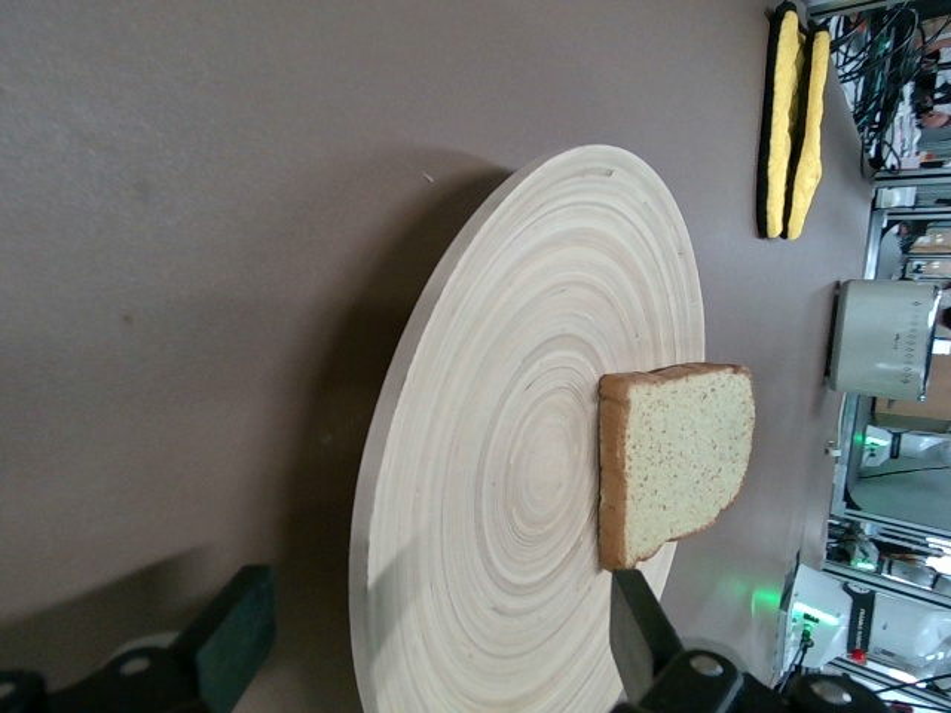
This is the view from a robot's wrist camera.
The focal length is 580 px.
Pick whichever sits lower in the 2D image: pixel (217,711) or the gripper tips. pixel (217,711)
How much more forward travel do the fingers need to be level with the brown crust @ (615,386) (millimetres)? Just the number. 157
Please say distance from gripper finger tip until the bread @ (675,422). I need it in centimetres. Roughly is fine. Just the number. 22
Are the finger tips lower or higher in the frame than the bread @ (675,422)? lower
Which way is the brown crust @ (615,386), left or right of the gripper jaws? right
